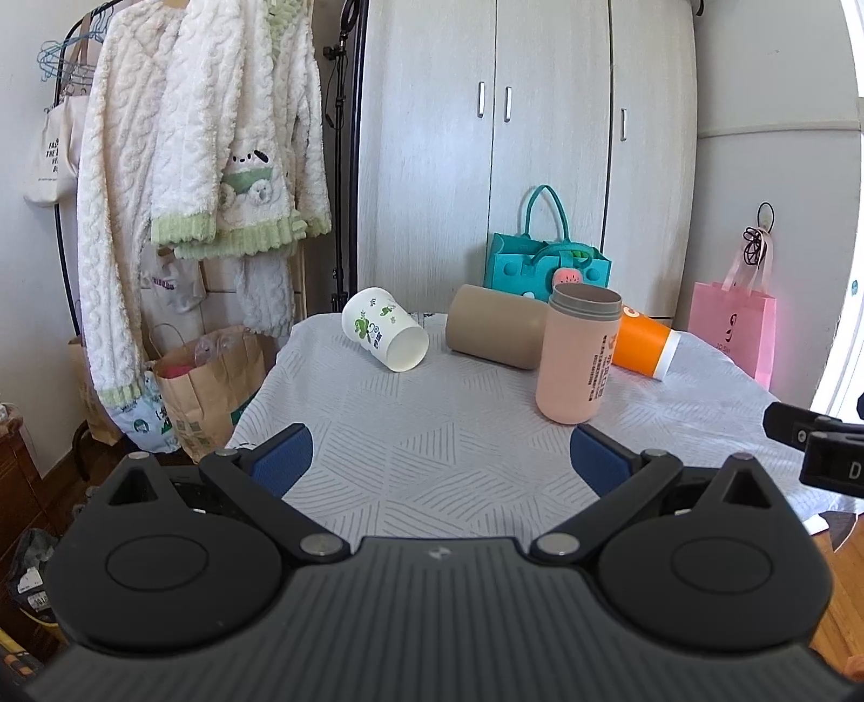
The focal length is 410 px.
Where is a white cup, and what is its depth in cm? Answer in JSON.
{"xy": [376, 323], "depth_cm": 40.4}
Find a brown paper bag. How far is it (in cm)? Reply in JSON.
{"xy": [205, 403], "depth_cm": 89.1}
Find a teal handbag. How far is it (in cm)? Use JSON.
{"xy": [520, 264], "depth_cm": 88.8}
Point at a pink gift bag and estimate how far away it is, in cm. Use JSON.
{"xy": [733, 315], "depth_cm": 85.9}
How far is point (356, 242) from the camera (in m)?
1.006
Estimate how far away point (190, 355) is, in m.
0.969
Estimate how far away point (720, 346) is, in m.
0.904
